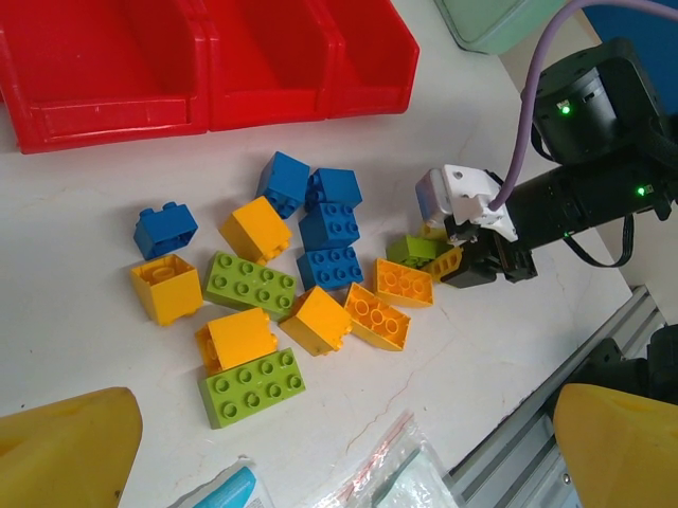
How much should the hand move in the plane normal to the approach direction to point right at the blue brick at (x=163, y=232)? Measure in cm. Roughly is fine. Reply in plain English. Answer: In the tool frame, pointing the fingers straight at the blue brick at (x=163, y=232) calls for a shift of 11 centimetres to the left and 3 centimetres down.
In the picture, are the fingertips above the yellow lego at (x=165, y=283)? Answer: No.
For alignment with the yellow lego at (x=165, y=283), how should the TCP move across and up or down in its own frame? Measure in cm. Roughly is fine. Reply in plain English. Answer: Aligning the claw with the yellow lego at (x=165, y=283) in the end effector's frame takes 11 centimetres to the left and 5 centimetres down.
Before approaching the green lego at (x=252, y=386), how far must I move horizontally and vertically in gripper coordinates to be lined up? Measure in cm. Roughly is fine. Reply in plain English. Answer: The in-plane displacement from the gripper axis to the green lego at (x=252, y=386) amounts to 6 centimetres to the left and 12 centimetres down.
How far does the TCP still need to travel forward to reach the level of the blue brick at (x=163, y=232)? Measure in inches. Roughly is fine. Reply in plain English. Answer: In the pointing direction, the distance still to close between the jaws and the blue brick at (x=163, y=232) is 7 inches.
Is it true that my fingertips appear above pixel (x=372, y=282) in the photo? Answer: No.
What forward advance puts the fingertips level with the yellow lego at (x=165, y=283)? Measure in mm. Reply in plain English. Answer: The forward distance from the fingertips along the approach axis to the yellow lego at (x=165, y=283) is 150 millimetres.
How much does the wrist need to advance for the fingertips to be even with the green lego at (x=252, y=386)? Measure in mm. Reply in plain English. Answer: The green lego at (x=252, y=386) lies ahead of the gripper tips, along the gripper axis, by 135 millimetres.
